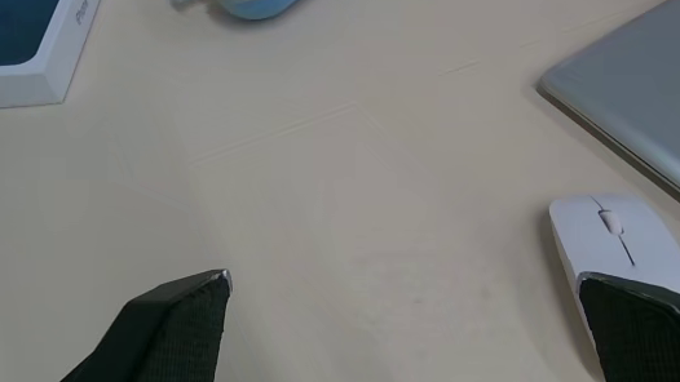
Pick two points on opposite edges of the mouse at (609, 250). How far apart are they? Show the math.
Real size ~ 5.8 cm
Endpoints: (560, 254), (677, 245)
Size in the image = sqrt((677 - 560)**2 + (254 - 245)**2) = 117 px
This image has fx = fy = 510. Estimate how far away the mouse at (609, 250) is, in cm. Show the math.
Depth = focal length * real size / size in the image = 510 * 5.8 / 117 = 25.3 cm
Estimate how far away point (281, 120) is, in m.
0.343
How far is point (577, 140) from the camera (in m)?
0.313
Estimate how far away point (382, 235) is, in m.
0.282
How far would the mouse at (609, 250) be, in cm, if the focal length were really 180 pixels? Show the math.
Depth = focal length * real size / size in the image = 180 * 5.8 / 117 = 8.9 cm
